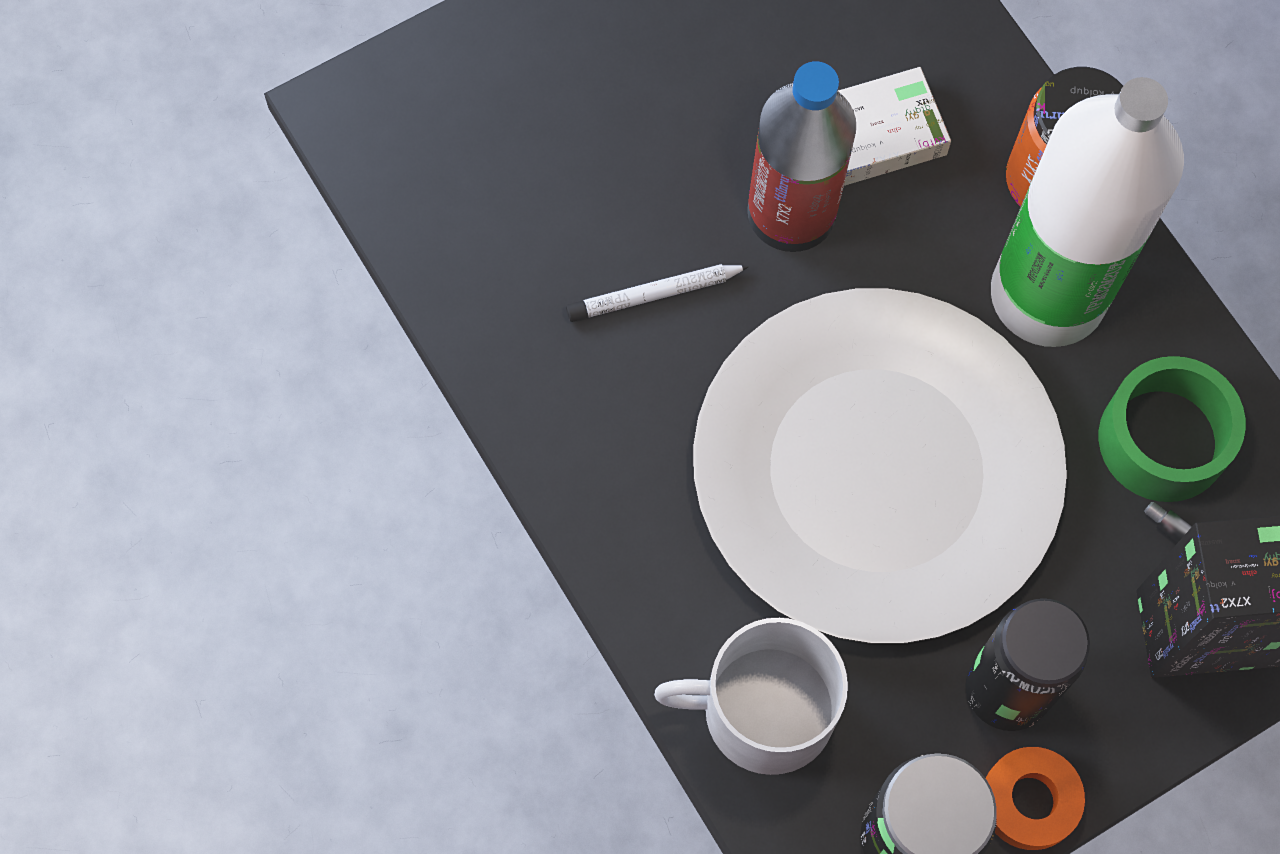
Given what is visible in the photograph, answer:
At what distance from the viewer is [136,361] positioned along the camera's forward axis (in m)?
2.563

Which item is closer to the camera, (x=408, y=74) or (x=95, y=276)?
(x=408, y=74)

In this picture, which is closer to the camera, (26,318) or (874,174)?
(874,174)

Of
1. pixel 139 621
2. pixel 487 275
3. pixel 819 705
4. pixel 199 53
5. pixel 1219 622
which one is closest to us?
pixel 1219 622

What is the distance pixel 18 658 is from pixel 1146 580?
1364 mm

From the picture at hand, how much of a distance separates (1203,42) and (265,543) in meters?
1.272

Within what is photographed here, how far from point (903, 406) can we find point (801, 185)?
7.33 inches

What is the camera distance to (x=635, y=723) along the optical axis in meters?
2.435

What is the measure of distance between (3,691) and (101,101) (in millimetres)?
717

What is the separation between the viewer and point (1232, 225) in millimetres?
2639

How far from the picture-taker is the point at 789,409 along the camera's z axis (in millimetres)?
1638

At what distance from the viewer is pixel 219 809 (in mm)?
2398

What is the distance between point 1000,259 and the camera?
5.375ft

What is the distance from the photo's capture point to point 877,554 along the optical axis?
1.603 meters

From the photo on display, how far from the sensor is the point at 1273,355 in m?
2.586

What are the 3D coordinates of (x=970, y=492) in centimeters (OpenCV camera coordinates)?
(23.9, 4.7, 161.9)

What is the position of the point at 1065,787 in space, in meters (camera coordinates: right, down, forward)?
(0.292, 0.247, 1.535)
